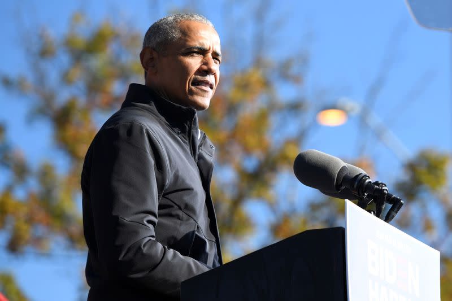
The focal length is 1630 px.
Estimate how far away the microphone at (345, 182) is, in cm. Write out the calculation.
Edges: (361, 168), (334, 197)
True size parallel to the image plane ≈ 13.1 cm
Size in the image = √((361 − 334)² + (197 − 168)²) = 40 px
Depth = focal length × true size / size in the image = 1630 × 13.1 / 40 = 533.8 cm
